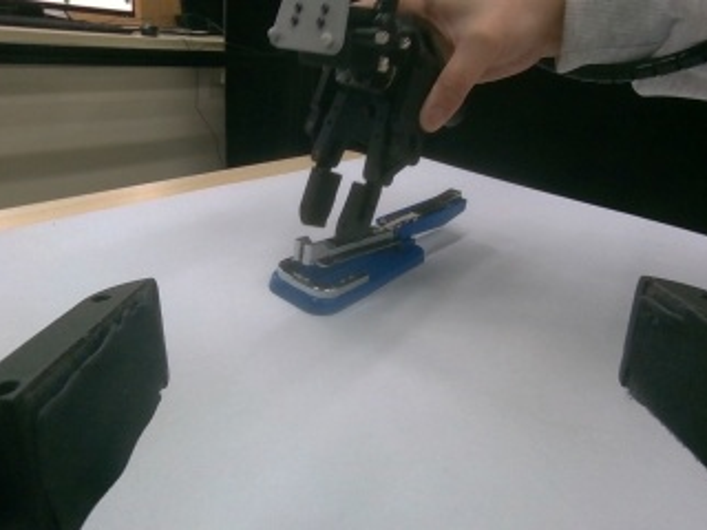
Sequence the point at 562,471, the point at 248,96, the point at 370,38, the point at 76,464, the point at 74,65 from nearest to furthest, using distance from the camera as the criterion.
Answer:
the point at 76,464
the point at 562,471
the point at 370,38
the point at 74,65
the point at 248,96

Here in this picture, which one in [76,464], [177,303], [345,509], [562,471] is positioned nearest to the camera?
[76,464]

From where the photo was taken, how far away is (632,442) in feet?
0.804

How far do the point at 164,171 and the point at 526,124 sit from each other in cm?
146.5

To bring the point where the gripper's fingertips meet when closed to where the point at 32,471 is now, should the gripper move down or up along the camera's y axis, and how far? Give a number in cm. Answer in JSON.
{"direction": "down", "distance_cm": 1.7}

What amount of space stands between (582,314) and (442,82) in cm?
20.2

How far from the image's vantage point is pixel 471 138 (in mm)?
900

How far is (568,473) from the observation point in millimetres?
222

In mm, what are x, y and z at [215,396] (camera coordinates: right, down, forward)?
(-69, 65, 236)

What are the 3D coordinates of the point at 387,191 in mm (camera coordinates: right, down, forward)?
(41, -89, 579)

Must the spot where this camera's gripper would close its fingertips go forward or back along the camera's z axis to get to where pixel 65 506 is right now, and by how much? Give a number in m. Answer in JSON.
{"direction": "back", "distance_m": 0.052}

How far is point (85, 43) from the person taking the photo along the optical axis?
4.386ft

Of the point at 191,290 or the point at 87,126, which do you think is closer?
the point at 191,290

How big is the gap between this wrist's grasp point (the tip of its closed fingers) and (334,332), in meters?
0.190

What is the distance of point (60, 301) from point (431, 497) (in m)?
0.244

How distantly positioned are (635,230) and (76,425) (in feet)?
2.009

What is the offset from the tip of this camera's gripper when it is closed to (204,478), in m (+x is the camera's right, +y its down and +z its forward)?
(-0.068, 0.080, 0.081)

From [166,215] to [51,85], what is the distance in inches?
55.61

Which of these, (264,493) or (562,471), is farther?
(562,471)

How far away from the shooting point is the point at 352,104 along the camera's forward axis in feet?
1.042

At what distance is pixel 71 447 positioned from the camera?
0.063 metres

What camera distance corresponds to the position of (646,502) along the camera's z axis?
0.697 ft

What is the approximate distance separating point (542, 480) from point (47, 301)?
11.51 inches

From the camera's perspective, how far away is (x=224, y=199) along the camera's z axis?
47.9 cm

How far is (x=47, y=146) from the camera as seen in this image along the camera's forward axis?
1.527 metres

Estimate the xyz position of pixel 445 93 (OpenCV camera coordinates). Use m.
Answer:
(0.054, -0.100, 0.282)

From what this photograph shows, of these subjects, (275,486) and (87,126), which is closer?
(275,486)
